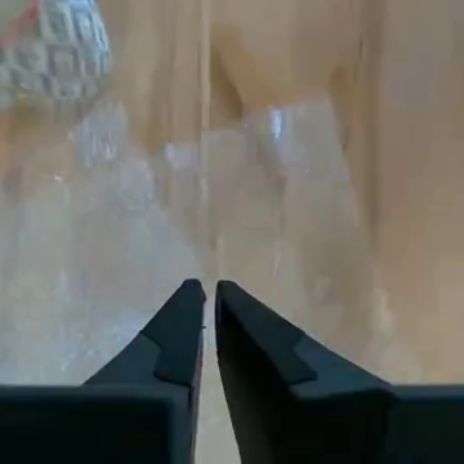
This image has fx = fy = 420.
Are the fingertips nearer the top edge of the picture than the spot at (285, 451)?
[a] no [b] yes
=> [b]
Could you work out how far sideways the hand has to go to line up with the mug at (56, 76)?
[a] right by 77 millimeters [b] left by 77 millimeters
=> [b]
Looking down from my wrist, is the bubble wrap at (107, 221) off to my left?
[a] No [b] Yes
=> [b]
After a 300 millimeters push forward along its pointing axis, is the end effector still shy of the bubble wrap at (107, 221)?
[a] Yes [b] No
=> [b]
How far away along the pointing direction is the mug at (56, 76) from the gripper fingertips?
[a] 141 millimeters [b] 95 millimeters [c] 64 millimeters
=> [a]
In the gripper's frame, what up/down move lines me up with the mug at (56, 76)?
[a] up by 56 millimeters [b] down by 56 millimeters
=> [a]
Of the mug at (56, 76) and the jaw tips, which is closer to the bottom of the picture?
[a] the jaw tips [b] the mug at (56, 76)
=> [a]
